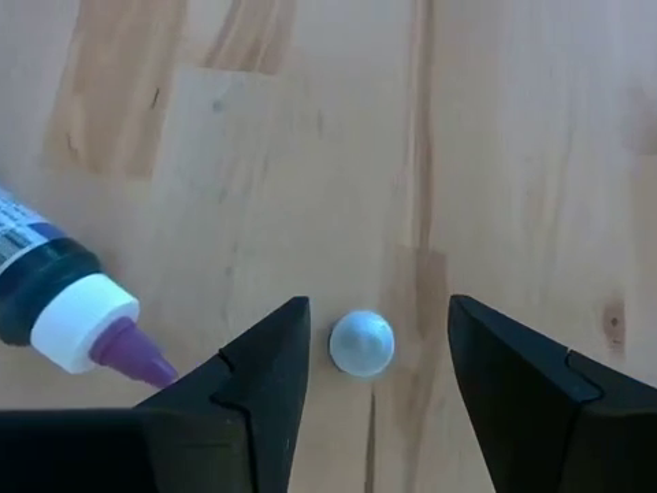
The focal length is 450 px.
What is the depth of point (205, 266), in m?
0.158
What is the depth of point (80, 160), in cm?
16.5
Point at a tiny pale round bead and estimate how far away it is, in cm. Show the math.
Location: (360, 341)
Opposite edges: (362, 310), (362, 377)
Size in pixels = 377 - 310 = 67 px
Actual size ~ 2.2 cm
Depth = focal length * actual size / size in pixels = 450 * 2.2 / 67 = 14.8 cm
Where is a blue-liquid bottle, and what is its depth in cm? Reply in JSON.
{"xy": [6, 274], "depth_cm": 12.2}
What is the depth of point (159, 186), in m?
0.164
